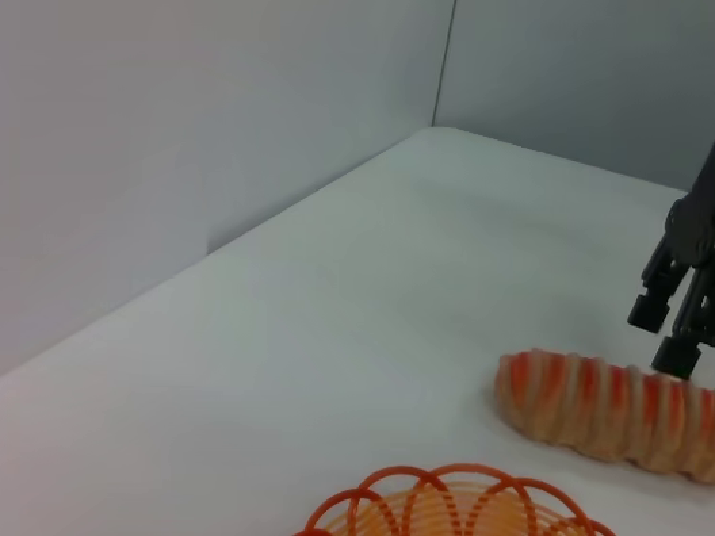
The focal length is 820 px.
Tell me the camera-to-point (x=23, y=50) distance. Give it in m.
Around 0.385 meters.

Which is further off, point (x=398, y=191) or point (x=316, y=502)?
Point (x=398, y=191) is the more distant one.

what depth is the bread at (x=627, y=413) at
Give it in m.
Close to 0.428 meters.

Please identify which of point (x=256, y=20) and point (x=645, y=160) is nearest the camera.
Point (x=256, y=20) is closest.

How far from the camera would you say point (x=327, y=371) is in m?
0.482 meters, roughly.

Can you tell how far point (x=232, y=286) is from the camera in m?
0.552 meters or so.

